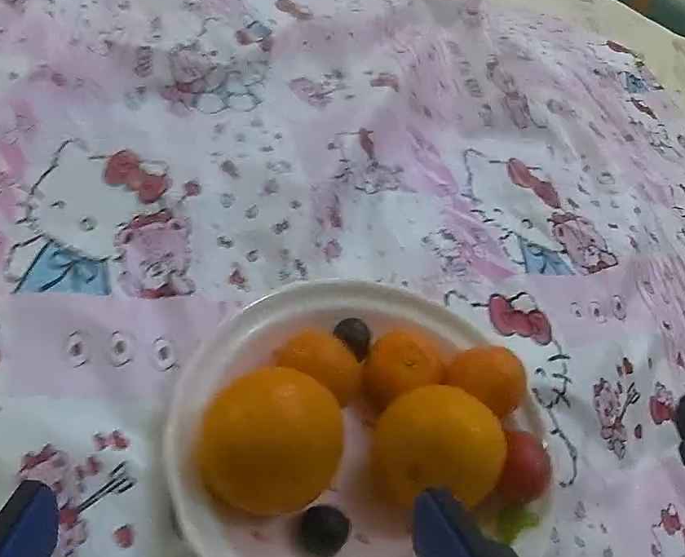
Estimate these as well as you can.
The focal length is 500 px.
[request] Camera distance of pixel (123, 474)?
[A] 7 centimeters
[B] 12 centimeters
[C] 19 centimeters
[D] 30 centimeters
[reply] [C] 19 centimeters
[request] How far off is pixel (250, 387) from whoever took this picture?
[A] 19 centimeters
[B] 8 centimeters
[C] 6 centimeters
[D] 13 centimeters
[reply] [A] 19 centimeters
[request] whether pixel (2, 360) is farther from the viewer than pixel (9, 254)
[A] No
[B] Yes
[reply] [A] No
[request] Checking: how far is pixel (195, 428) from pixel (250, 387)?
[A] 8 centimeters
[B] 4 centimeters
[reply] [B] 4 centimeters
[request] Say the depth of pixel (267, 37).
[A] 68 centimeters
[B] 28 centimeters
[C] 43 centimeters
[reply] [C] 43 centimeters
